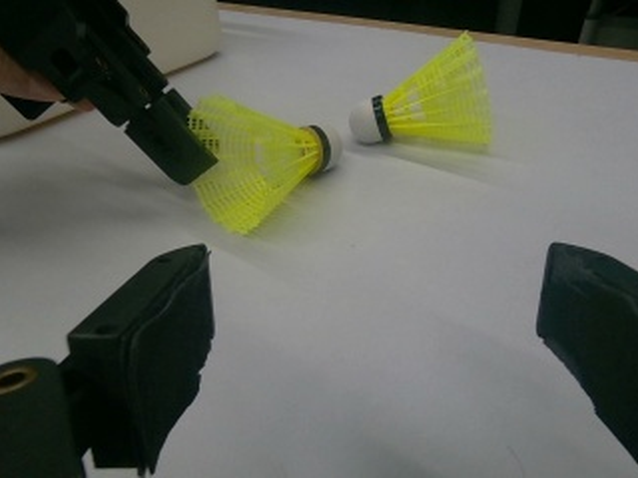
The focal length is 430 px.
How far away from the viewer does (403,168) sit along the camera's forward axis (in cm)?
24.8

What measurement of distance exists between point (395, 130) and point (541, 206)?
0.095 meters

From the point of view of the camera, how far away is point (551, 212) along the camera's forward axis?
20.8 cm

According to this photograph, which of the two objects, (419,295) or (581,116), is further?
(581,116)

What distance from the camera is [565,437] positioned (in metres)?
0.127

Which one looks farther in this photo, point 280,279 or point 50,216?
point 50,216

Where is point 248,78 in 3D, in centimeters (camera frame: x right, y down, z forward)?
(-6.1, -13.9, 37.6)

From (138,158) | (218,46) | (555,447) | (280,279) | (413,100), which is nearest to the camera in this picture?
(555,447)

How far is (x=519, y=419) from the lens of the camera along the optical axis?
5.21 inches

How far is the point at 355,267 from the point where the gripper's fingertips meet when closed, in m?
0.077

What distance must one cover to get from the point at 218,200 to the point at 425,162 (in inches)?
4.73

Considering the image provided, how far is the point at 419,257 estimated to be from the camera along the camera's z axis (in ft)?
0.626

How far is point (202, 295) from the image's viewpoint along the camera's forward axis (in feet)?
0.293

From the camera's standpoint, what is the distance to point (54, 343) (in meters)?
0.170

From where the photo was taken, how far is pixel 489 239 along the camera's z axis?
0.645 feet

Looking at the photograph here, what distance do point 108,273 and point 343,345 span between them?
114 millimetres

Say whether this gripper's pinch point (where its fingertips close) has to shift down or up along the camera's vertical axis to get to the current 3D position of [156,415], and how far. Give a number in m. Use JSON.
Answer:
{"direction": "down", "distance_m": 0.020}

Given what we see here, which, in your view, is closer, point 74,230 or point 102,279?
point 102,279

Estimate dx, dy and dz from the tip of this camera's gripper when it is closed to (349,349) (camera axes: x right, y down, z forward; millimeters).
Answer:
(-2, 32, 46)

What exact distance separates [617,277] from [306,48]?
41.2 cm

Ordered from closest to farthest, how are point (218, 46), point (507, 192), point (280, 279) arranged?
point (280, 279), point (507, 192), point (218, 46)

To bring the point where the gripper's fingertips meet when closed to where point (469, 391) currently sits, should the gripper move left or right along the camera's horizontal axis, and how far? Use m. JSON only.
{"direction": "right", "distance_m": 0.036}

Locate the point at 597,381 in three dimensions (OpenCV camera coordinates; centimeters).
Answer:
(5.1, 2.6, 7.6)

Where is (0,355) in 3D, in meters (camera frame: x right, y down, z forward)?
(-0.120, 0.044, 0.168)

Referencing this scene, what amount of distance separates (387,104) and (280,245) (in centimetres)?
11.5

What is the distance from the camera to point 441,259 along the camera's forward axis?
189 mm

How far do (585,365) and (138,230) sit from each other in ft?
0.665
